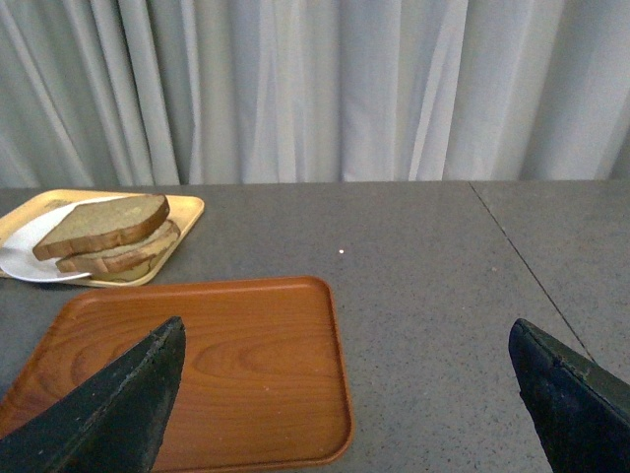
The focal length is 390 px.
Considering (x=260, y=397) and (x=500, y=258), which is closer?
(x=260, y=397)

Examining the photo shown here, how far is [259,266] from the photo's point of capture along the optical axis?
0.51 metres

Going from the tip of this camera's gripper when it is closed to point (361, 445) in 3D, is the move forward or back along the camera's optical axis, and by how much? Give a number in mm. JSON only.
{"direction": "forward", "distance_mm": 211}

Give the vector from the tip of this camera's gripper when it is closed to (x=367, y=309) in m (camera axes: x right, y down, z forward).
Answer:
(0.051, 0.055, 0.342)

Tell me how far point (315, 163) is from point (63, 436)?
678 millimetres

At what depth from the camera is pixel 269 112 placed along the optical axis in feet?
2.09

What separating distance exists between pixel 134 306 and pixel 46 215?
10.36 inches

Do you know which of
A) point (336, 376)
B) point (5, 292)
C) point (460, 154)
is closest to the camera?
point (336, 376)

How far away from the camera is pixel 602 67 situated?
591 mm

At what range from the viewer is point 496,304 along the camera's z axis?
0.45m

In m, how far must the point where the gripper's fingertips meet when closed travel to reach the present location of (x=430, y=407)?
0.28

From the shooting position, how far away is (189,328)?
419 millimetres

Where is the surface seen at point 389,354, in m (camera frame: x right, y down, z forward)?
(0.074, 0.112, 0.389)

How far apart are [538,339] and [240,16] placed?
0.61 m

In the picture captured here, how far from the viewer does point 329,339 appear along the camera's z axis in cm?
40.4

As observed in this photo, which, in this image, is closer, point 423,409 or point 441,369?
point 423,409

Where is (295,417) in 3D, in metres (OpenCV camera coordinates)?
(-0.017, 0.150, 0.332)

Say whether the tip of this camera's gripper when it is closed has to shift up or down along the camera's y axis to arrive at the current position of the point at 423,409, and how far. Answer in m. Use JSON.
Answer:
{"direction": "down", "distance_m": 0.124}

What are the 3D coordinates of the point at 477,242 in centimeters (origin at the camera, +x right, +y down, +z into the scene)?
(23.1, 0.2, 55.5)

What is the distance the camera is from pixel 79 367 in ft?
1.25

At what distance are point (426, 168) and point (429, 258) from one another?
9.09 inches

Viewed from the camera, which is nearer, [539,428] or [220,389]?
[539,428]

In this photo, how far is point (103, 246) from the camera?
0.47 metres

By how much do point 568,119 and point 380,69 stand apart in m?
0.34

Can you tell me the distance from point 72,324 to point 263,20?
0.47 m

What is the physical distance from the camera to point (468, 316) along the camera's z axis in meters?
0.43

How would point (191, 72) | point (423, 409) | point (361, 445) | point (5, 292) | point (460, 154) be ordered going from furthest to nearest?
point (460, 154) > point (191, 72) > point (5, 292) > point (423, 409) > point (361, 445)
